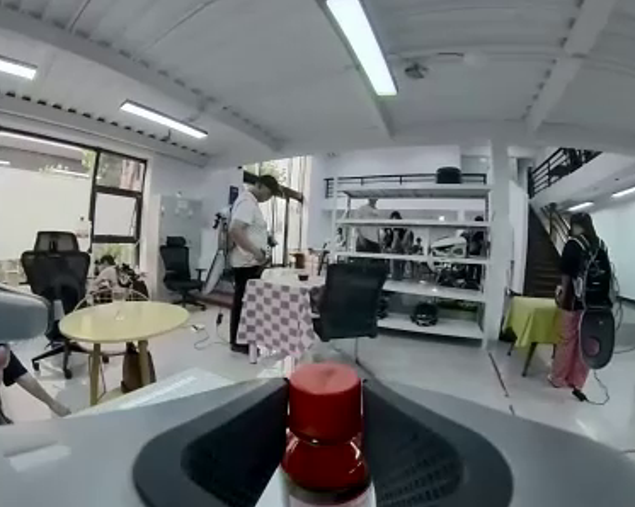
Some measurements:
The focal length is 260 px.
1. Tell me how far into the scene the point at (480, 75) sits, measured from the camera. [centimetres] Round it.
That's 204 centimetres.
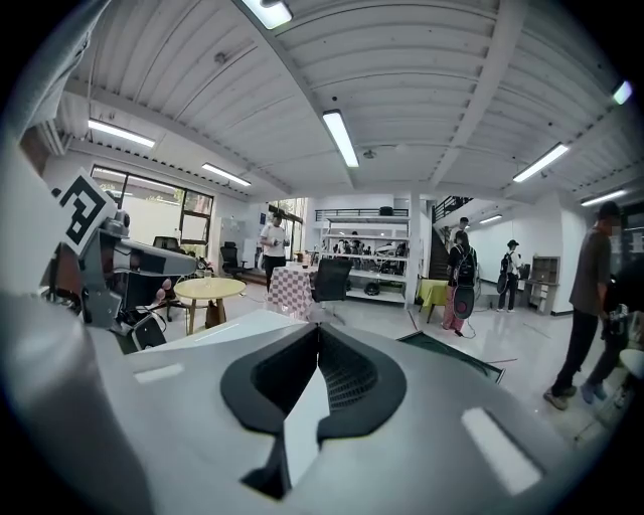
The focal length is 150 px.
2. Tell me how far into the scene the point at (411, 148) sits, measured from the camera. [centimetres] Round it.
That's 208 centimetres.
